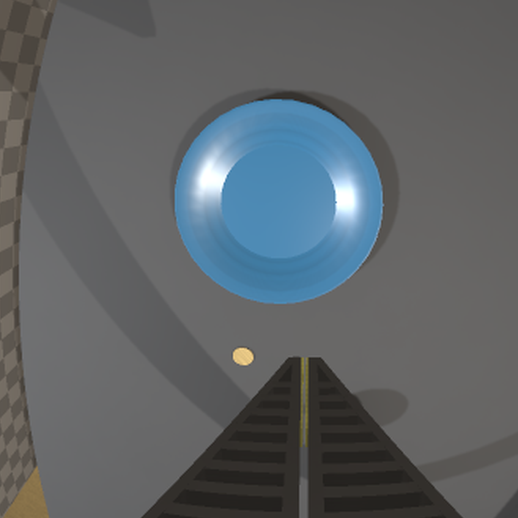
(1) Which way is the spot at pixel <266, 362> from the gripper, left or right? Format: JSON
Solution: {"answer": "left"}
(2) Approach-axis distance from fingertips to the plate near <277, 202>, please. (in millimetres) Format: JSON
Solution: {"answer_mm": 280}
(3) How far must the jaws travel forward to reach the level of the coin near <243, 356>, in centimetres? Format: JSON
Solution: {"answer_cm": 28}
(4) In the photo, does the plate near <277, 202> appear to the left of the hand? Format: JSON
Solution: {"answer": true}
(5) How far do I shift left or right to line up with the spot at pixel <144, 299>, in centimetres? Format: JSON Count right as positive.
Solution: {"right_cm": -18}
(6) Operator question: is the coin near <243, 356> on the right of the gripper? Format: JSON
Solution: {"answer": false}
